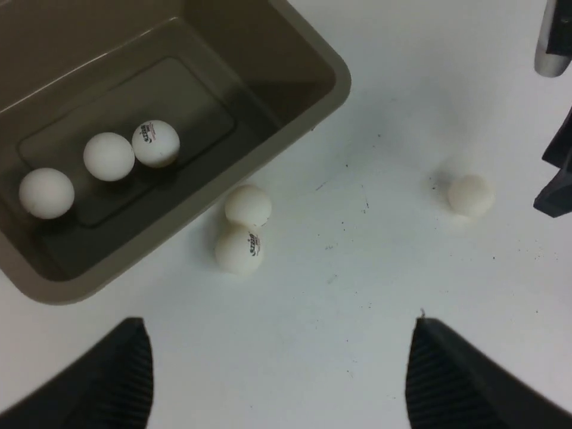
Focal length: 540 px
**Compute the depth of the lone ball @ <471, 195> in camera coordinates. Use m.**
0.534 m.

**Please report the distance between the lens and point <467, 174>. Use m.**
0.568 m.

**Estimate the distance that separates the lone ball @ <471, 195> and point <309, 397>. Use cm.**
25.2 cm.

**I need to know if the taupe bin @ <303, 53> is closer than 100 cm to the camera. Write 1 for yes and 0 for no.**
1

